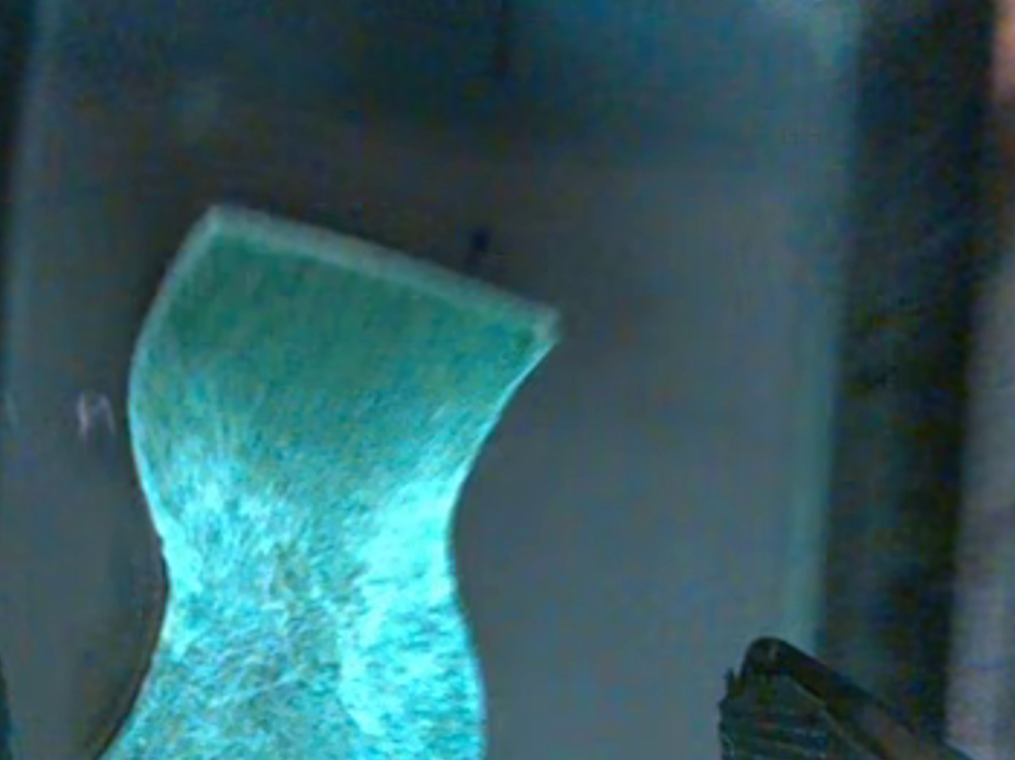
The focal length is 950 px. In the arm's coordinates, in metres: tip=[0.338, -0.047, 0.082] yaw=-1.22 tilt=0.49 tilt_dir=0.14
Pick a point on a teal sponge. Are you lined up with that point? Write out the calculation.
Teal sponge: pixel (303, 543)
Where the gripper would land: (320, 560)
Gap right in the image ≈ -0.003 m
Gap up in the image ≈ 0.003 m
Image right, in the arm's axes = (cos(yaw), sin(yaw)) = (cos(-1.22), sin(-1.22)) = (0.344, -0.939)
Image up, in the arm's axes = (-sin(yaw), cos(yaw)) = (0.939, 0.344)
Move = gap right · image right + gap up · image up = -0.003 · (0.344, -0.939) + 0.003 · (0.939, 0.344) = (0.002, 0.004) m
Target = tip + move = (0.338, -0.047) + (0.002, 0.004) = (0.340, -0.043) m
Distance to move = √(0.002² + 0.004²) = 0.004 m
Lined up (within 0.02 m)? 0.004 < 0.02, so yes
